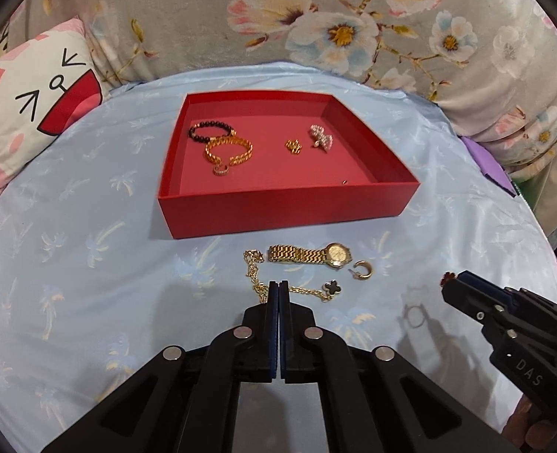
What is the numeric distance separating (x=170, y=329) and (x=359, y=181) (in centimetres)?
25.4

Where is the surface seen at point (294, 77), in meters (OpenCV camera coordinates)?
(0.034, -0.321, 0.419)

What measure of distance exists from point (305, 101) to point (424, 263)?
304mm

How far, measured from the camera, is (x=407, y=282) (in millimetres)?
182

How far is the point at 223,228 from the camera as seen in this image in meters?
0.186

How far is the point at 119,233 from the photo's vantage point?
0.177 m

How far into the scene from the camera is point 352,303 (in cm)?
16.6

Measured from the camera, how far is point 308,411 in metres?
0.111

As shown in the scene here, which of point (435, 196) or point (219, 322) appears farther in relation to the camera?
point (435, 196)

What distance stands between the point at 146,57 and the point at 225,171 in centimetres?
45.6

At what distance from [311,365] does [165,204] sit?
0.459 feet

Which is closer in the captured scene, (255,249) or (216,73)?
(255,249)

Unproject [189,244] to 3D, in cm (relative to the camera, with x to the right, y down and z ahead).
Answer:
(-7.4, 1.5, 18.2)

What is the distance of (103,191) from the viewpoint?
208 mm

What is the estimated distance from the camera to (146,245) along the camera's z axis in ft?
0.570

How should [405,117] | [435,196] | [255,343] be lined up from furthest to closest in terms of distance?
[405,117], [435,196], [255,343]

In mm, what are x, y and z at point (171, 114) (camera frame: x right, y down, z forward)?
(-187, -196, 334)

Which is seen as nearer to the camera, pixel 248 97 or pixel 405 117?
pixel 248 97

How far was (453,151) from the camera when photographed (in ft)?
1.364

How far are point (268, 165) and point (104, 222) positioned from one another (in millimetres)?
195

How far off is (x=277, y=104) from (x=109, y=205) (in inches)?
11.34

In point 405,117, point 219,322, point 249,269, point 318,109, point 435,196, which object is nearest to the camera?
point 219,322

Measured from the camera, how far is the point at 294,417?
108mm
